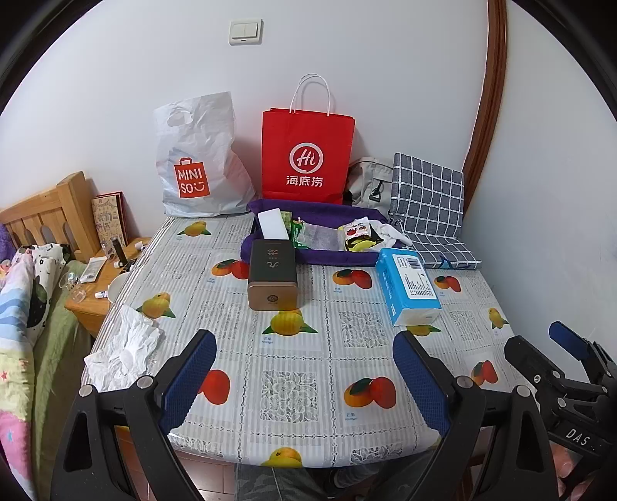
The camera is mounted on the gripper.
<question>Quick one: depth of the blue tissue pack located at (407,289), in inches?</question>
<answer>15.4 in</answer>
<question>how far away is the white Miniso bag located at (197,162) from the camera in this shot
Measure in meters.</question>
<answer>0.454 m</answer>
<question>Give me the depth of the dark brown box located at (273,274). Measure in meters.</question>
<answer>0.380 m</answer>
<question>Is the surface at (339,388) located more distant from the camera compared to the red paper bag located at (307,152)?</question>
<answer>No</answer>
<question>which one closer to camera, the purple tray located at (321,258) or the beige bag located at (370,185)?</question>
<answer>The purple tray</answer>
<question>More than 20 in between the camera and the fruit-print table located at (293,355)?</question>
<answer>No</answer>
